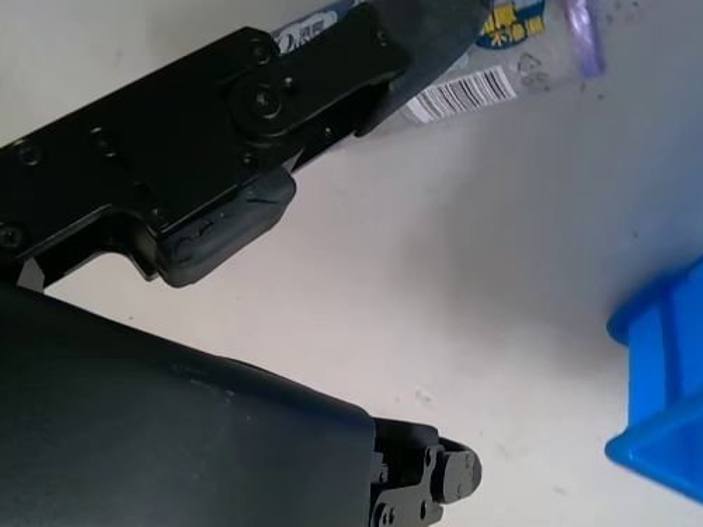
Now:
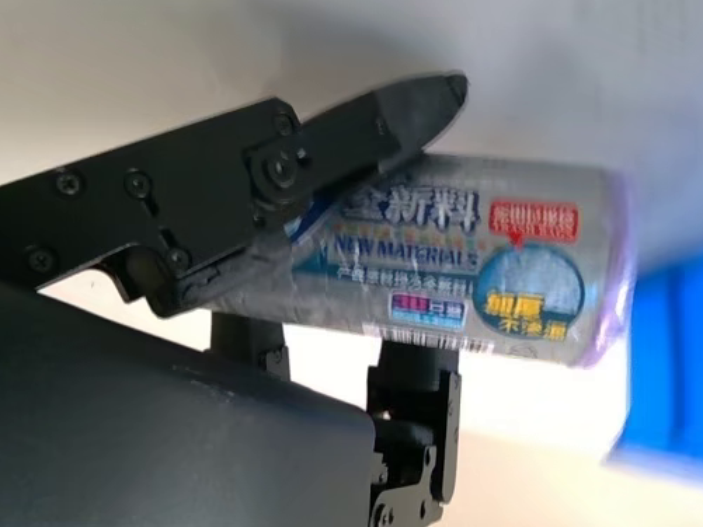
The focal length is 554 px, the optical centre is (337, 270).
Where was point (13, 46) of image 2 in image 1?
[151, 28]
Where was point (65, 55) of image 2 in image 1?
[185, 38]
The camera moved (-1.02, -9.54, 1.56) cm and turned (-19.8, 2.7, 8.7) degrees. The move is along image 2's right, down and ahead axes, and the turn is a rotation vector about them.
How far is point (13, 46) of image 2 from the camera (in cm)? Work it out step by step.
Same point in image 1: (151, 28)
Lens distortion: small
Without the rotation = (151, 28) rotated by (19.8, -2.7, -8.7) degrees = (9, -216)
Parallax in y = -216 - 46 = -262 px
Pixels from centre = -216 - 270 = -486 px
Depth = (focal length * move down - pixels from centre * move ahead) / parallax = (554 * (-9.54) - (-486) * 1.56) / (-262) = (-5285.16 - (-758.16)) / (-262) = -4527 / (-262) = 17.3 cm
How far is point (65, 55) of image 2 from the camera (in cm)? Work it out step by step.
Same point in image 1: (185, 38)
Lens distortion: small
Without the rotation = (185, 38) rotated by (19.8, -2.7, -8.7) degrees = (56, -206)
Parallax in y = -206 - 55 = -261 px
Pixels from centre = -206 - 270 = -476 px
Depth = (focal length * move down - pixels from centre * move ahead) / parallax = (554 * (-9.54) - (-476) * 1.56) / (-261) = (-5285.16 - (-742.56)) / (-261) = -4542.6 / (-261) = 17.4 cm
